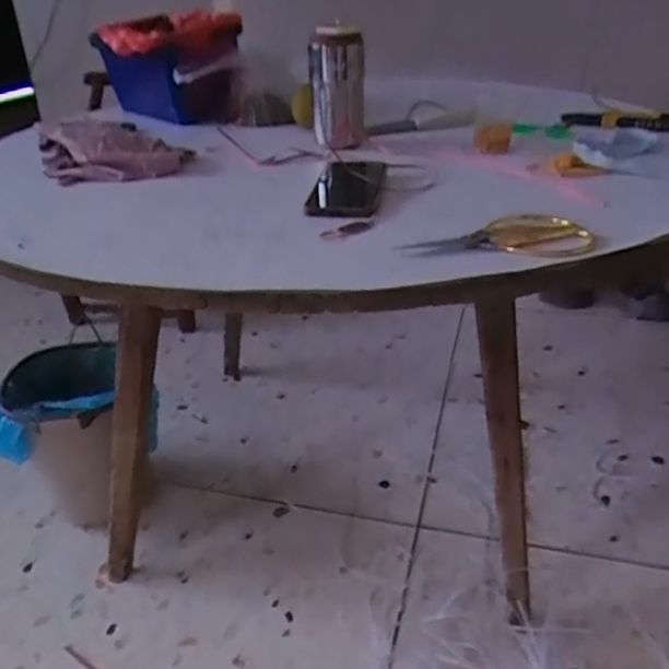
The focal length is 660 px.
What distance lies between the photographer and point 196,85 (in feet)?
3.781

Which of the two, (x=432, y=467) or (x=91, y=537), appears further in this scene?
(x=432, y=467)

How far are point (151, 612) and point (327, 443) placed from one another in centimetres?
48.3

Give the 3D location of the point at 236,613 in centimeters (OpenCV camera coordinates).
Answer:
(-14.6, 41.6, 98.5)

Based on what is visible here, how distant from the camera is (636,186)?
797mm

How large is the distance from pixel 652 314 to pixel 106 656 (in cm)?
144.8

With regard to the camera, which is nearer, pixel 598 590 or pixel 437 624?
pixel 437 624

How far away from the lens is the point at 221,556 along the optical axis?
1.078 metres

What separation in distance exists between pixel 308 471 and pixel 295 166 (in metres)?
0.622

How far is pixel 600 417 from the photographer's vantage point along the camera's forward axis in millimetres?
1359

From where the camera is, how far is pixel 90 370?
122.2 centimetres

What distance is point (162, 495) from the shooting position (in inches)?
48.64

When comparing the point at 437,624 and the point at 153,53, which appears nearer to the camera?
the point at 437,624

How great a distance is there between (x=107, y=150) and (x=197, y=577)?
0.662m

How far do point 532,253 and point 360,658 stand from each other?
2.060 ft

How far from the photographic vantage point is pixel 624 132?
0.900 metres

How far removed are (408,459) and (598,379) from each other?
1.616ft

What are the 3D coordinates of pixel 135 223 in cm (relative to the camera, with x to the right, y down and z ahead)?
(-25.9, -14.4, 85.6)

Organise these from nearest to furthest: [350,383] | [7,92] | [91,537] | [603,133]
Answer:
[603,133] → [91,537] → [350,383] → [7,92]

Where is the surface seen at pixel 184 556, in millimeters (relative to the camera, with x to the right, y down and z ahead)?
(-256, 379, 1125)

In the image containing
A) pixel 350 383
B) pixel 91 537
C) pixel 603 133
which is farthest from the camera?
pixel 350 383

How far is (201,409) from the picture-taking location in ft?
4.860

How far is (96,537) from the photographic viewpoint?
3.765 feet
